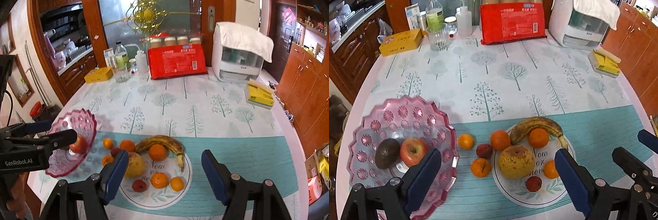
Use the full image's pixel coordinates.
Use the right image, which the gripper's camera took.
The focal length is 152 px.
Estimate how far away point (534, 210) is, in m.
0.256
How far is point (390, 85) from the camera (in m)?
0.413
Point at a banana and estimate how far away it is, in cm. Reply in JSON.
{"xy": [536, 125], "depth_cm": 34.0}
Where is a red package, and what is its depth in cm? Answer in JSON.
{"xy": [511, 20], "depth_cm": 49.6}
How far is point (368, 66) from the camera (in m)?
1.141
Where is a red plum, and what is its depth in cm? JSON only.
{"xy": [484, 151], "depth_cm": 30.3}
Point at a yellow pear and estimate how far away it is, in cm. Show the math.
Pixel: (516, 162)
Edge pixels: (497, 163), (535, 161)
Size in the image = √((535 - 497)² + (163 - 161)²) = 38 px
Actual size ≈ 7.1 cm
Distance = focal length · actual size / size in the image = 152 · 7.1 / 38 = 28.4 cm
